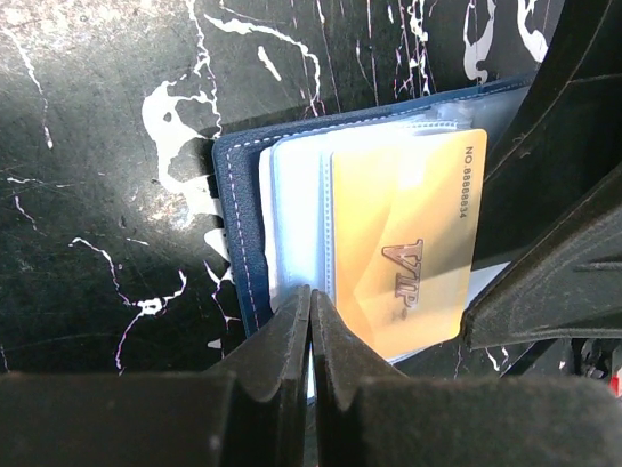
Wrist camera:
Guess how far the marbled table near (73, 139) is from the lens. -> Roughly 4.2 inches.
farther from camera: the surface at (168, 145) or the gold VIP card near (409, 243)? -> The gold VIP card near (409, 243).
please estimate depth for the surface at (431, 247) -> Roughly 6.1 inches.
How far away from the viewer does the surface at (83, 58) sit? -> Roughly 4.1 inches.
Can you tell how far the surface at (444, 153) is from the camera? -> Roughly 5.5 inches.
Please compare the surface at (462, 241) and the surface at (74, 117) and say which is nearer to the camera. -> The surface at (74, 117).
